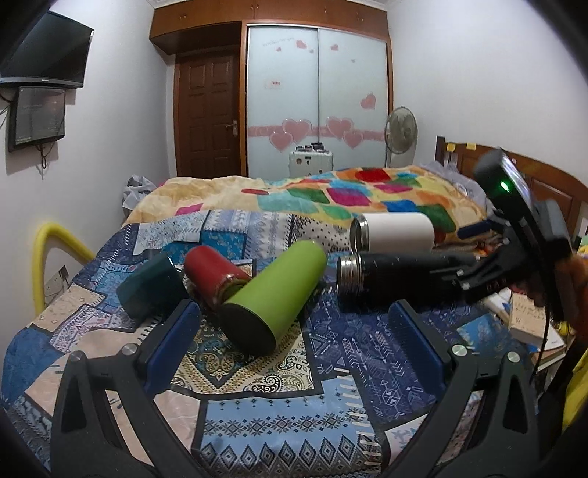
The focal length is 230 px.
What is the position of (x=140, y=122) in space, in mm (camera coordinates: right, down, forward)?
(-1474, -1097, 1590)

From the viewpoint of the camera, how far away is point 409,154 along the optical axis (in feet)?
6.11

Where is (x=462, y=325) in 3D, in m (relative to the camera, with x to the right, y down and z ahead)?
(0.212, 0.112, 0.210)

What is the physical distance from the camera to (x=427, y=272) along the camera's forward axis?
248mm

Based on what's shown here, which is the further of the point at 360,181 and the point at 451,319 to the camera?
the point at 360,181

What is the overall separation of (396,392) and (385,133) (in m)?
1.83

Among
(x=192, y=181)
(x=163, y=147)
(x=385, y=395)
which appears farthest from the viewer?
(x=163, y=147)

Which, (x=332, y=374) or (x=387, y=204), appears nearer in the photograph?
(x=332, y=374)

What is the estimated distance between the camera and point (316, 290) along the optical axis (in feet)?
1.00

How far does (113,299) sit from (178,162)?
2550 millimetres

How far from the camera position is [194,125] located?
2.31 meters

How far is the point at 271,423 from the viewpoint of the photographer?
126mm

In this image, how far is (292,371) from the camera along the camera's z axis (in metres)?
0.18

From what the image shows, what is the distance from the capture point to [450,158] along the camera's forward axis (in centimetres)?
130.7

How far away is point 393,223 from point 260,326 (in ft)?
0.85

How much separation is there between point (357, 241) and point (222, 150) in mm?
2574

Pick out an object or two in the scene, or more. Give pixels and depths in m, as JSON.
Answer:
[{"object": "colourful quilt", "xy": [349, 194], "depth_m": 0.852}, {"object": "patterned blue cloth", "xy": [279, 422], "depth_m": 0.127}, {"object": "fan", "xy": [400, 132], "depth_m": 1.586}, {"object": "white cup", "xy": [393, 232], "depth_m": 0.324}, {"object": "dark teal cup", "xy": [152, 285], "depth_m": 0.227}, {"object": "red cup", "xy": [215, 277], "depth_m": 0.241}]

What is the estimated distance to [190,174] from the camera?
100.68 inches
